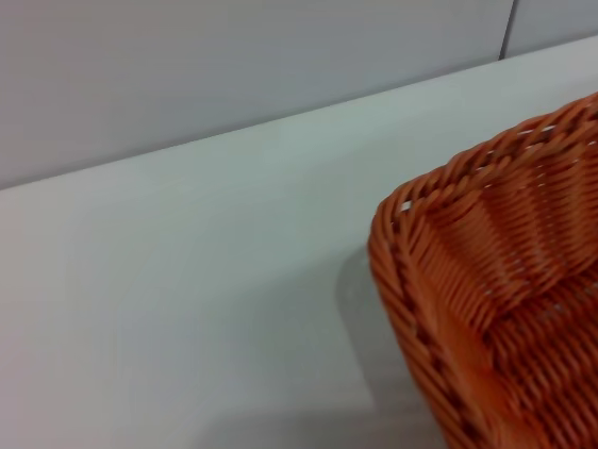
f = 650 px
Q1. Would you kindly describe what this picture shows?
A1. Part of an empty-looking, reddish-orange woven basket rests on a plain white surface, with a pale grey panel along the back.

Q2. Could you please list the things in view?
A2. An orange-brown woven basket, a white surface and a pale grey panel behind it.

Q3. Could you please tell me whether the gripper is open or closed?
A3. The gripper isn't visible.

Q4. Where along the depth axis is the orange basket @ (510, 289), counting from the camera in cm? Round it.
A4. 32

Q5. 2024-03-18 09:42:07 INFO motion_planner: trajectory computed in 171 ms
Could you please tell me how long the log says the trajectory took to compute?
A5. 171 ms

